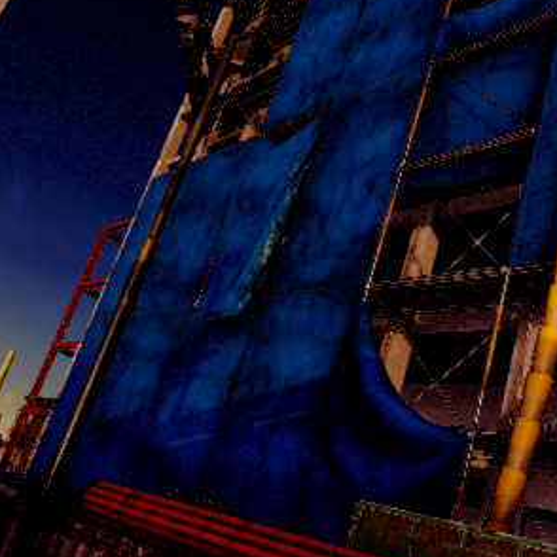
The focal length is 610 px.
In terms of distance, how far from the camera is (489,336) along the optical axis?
15.4 meters

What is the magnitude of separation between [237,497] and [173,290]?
34.2ft

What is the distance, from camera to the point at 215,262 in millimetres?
22563

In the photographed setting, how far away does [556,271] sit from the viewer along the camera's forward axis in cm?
1244

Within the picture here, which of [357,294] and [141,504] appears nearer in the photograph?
[141,504]

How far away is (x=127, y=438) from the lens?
21.1 meters

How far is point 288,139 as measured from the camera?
23.6 m

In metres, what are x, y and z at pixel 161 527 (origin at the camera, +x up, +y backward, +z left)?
(-3.62, -8.32, 1.69)

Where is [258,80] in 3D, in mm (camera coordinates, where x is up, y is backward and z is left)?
(8803, -29346, 938)

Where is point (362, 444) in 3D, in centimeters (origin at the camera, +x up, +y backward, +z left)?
(-398, -1401, -200)

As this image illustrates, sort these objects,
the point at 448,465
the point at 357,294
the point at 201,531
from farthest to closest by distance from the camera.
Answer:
the point at 357,294
the point at 448,465
the point at 201,531

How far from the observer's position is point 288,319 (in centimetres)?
1848

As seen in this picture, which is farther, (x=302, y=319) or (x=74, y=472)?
(x=74, y=472)

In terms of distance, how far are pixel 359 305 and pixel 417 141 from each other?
19.2ft

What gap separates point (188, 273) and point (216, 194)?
3.82m

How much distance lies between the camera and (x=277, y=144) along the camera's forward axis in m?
24.4

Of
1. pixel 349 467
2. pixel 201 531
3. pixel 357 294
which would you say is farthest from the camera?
pixel 357 294

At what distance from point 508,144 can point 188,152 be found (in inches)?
333

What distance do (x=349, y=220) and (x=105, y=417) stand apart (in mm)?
12094

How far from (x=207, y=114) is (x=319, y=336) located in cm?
659

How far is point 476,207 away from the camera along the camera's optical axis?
733 inches

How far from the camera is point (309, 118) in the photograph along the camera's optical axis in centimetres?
2429

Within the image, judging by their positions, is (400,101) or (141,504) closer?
(141,504)
